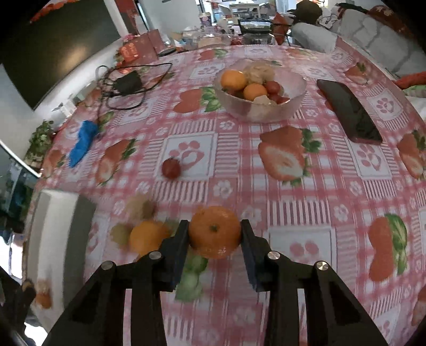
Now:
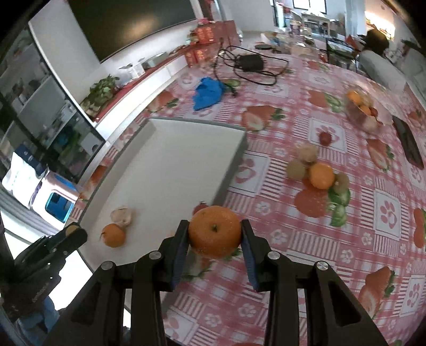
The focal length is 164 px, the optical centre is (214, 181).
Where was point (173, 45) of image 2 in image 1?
[101, 71]
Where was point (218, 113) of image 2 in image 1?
[85, 166]
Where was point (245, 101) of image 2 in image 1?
[107, 142]
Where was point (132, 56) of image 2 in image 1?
[62, 94]
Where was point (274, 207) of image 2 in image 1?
hidden
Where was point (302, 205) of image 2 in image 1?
hidden
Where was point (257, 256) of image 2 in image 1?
on the gripper
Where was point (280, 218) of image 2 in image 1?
hidden
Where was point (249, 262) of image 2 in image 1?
on the gripper
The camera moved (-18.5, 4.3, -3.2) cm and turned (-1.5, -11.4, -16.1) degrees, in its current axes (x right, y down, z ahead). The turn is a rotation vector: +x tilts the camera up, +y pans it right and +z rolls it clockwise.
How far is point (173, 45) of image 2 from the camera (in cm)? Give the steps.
Match in image 1: (101, 71)
Lens distortion: too large to triangulate
Estimated depth ≈ 173.3 cm
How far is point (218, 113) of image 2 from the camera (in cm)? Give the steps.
Match in image 1: (85, 166)
Lens distortion: too large to triangulate
Estimated depth ≈ 31.2 cm
